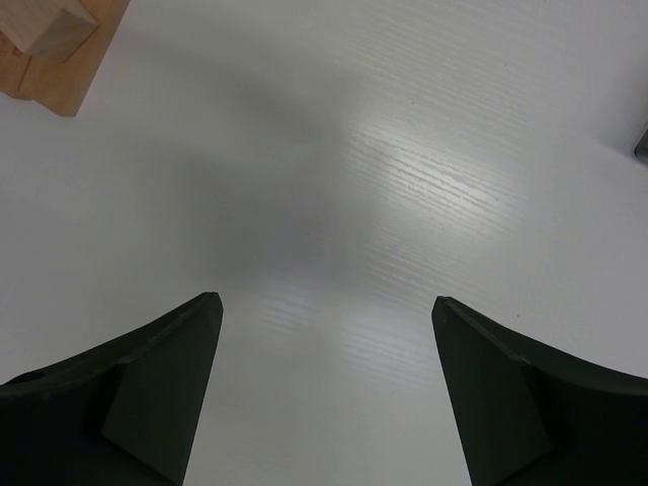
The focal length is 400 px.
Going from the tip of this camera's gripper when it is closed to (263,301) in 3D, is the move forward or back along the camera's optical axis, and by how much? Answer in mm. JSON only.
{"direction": "forward", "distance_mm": 110}

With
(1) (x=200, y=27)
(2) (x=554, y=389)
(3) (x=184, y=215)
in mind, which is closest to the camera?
(2) (x=554, y=389)

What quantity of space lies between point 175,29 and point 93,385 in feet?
0.687

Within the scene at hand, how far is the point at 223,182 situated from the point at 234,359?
0.120 m

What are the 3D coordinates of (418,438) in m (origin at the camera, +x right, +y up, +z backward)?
(0.063, -0.139, -0.288)

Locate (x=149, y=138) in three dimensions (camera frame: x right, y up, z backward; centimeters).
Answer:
(-10.7, 6.4, -23.2)

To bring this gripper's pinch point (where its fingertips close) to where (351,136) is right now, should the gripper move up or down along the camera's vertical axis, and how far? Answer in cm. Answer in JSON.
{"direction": "up", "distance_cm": 8.7}

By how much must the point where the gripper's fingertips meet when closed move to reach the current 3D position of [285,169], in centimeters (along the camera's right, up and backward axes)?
(-2.5, 6.8, -8.8)

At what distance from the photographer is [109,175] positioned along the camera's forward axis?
237mm

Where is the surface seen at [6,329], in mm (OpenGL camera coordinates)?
(-218, -55, -264)

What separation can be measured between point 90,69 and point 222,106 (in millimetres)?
73

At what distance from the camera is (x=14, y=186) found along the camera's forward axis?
23.9cm

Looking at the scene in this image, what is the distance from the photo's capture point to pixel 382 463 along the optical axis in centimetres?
29.4

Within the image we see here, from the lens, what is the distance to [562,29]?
21.7 cm

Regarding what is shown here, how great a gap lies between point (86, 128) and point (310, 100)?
13.2 centimetres

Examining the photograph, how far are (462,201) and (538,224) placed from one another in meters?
0.051

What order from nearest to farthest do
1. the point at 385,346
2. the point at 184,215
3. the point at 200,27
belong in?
the point at 200,27 < the point at 184,215 < the point at 385,346

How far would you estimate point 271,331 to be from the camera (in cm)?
26.5

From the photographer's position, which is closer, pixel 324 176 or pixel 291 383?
pixel 324 176

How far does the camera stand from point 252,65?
0.726 feet

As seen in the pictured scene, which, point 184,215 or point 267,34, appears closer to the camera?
point 267,34

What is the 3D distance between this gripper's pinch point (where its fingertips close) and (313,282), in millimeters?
107

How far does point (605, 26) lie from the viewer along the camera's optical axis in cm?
21.6

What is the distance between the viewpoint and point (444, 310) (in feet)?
0.443

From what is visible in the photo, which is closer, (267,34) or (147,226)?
(267,34)

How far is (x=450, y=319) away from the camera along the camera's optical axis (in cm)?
13.0

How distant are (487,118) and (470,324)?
0.526 ft
